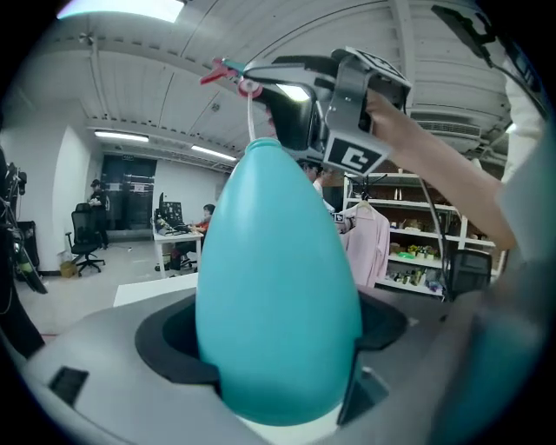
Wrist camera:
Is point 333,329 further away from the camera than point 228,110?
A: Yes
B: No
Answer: B
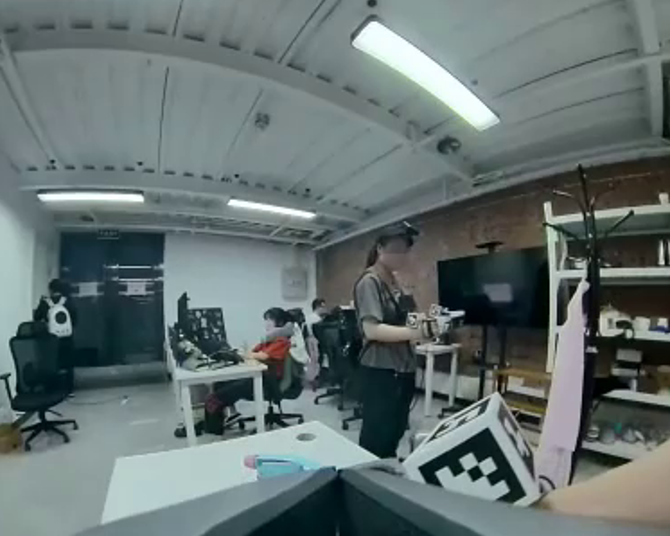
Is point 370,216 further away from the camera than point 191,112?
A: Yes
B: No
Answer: A
